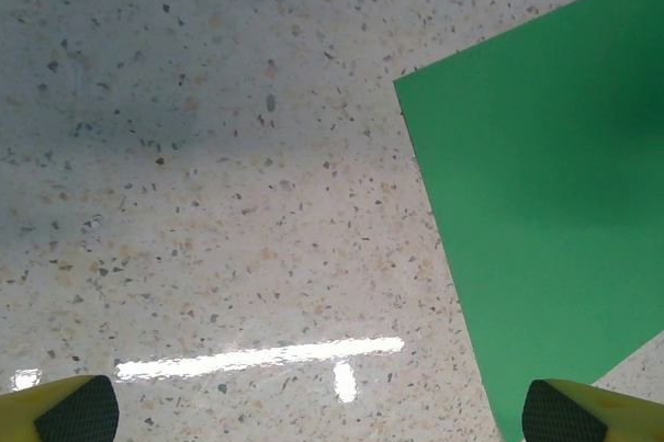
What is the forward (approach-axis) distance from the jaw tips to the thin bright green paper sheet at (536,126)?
12.3cm
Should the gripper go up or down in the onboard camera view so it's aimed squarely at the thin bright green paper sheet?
up
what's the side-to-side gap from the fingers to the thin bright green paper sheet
9.5cm to the right
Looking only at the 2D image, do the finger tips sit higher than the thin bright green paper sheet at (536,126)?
no
